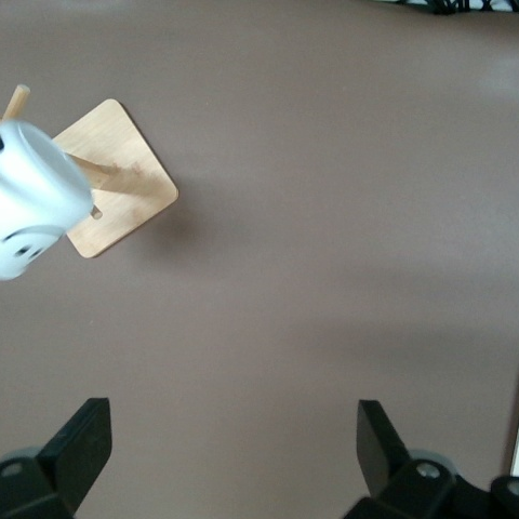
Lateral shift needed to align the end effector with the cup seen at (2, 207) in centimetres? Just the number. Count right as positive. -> -16.1
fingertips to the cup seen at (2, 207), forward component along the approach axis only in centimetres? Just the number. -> 11.9
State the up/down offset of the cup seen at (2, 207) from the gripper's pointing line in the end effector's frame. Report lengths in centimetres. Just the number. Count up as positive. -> 9.0
